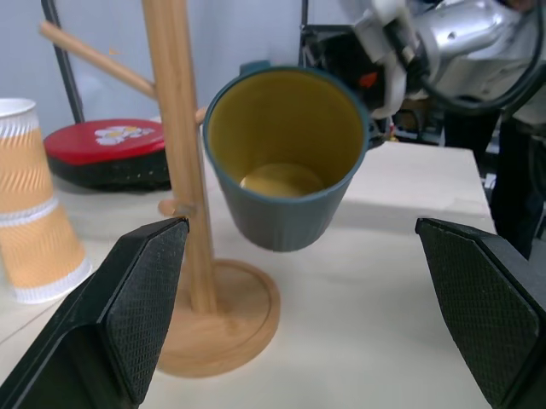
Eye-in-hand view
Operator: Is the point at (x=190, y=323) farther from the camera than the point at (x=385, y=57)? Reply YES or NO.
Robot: YES.
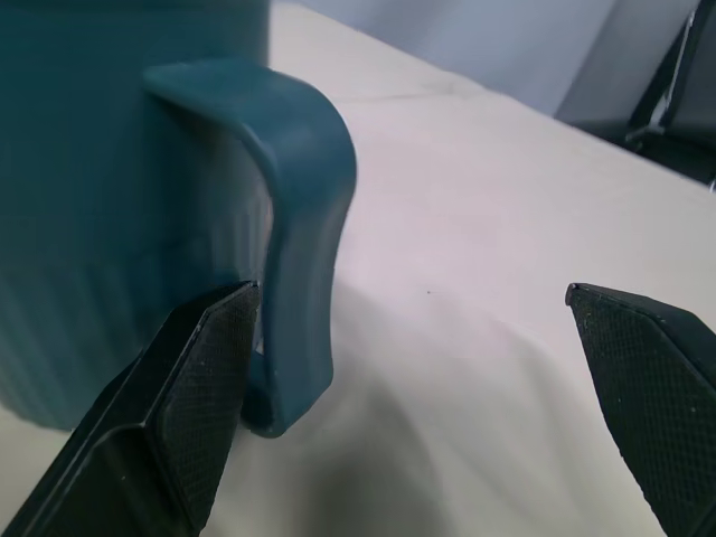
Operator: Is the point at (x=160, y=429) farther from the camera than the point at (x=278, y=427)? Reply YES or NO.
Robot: NO.
